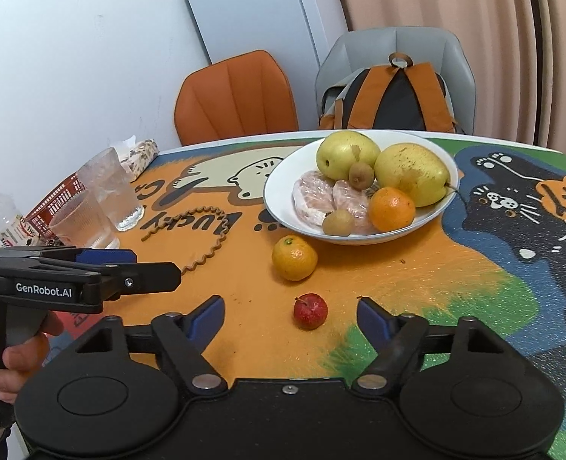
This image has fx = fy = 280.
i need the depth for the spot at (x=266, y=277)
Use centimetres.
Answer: Around 26.1 centimetres.
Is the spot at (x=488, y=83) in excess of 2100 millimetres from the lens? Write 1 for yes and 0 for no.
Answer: 0
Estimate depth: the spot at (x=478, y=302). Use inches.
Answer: Around 6.9 inches.
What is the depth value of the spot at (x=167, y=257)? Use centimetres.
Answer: Around 33.0 centimetres.
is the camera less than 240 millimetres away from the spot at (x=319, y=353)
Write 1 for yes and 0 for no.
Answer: 1
